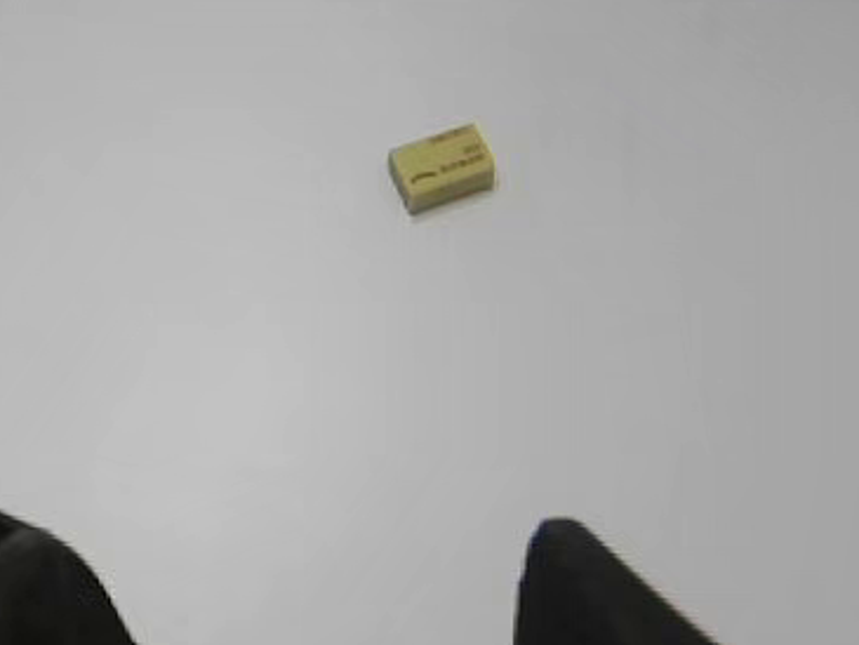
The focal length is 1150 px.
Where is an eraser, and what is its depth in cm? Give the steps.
Location: (448, 168)
Opposite edges: (395, 184), (489, 153)
Apparent size = sqrt((489 - 395)^2 + (184 - 153)^2) = 99 px
True size: about 3.3 cm
Distance from the camera = focal length * true size / apparent size = 1150 * 3.3 / 99 = 38.3 cm
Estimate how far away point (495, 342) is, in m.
0.369
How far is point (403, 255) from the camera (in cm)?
38.6
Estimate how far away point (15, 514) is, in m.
0.353
